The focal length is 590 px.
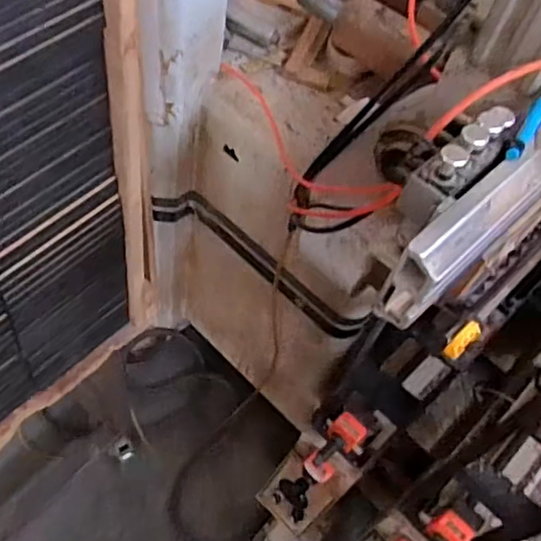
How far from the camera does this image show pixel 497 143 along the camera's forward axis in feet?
1.575

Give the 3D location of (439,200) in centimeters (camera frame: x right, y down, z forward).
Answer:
(12.1, -5.0, 44.7)

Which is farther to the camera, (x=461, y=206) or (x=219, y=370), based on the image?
(x=219, y=370)

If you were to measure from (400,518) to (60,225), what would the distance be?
838 mm

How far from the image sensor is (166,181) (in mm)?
1206

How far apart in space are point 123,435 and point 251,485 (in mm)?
375

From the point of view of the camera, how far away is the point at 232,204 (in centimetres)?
119.2

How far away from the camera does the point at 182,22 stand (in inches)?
36.49

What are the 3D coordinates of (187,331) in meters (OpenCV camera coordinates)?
(-0.254, 0.185, 1.760)

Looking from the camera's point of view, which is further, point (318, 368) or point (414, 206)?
point (318, 368)

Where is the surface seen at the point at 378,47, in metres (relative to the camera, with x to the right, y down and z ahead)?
(0.161, -0.337, 0.936)

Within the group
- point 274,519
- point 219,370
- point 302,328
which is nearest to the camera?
point 302,328

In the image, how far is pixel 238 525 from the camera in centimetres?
156.9

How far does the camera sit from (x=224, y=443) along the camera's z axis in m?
1.569

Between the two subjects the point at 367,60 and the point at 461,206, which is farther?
the point at 367,60

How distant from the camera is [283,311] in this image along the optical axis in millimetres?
1297

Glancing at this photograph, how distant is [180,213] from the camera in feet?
4.344

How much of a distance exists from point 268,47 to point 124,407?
0.932 m

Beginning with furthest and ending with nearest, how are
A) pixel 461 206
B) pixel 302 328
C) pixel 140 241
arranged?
pixel 302 328 > pixel 140 241 > pixel 461 206

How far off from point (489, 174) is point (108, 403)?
1.262 m

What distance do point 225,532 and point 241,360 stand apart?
45.8 cm

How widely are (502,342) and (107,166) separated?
132.6 centimetres

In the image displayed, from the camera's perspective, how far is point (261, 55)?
3.661ft
